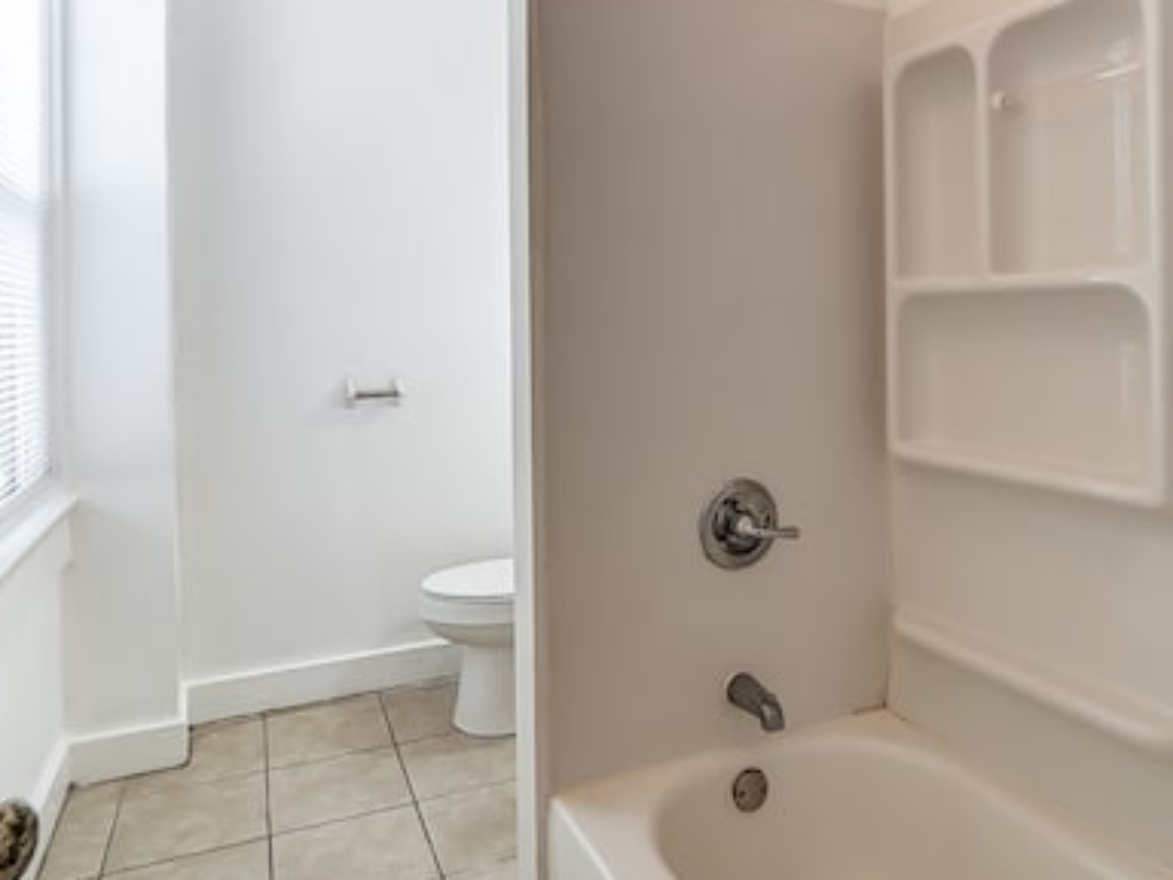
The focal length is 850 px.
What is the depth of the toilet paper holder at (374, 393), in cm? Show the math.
Endpoints: (342, 394), (406, 393)
True size ≈ 21.4 cm
Size in the image = sqrt((406 - 342)^2 + (394 - 393)^2) = 64 px
Distance from the camera = focal length * true size / size in the image = 850 * 21.4 / 64 = 284.2 cm
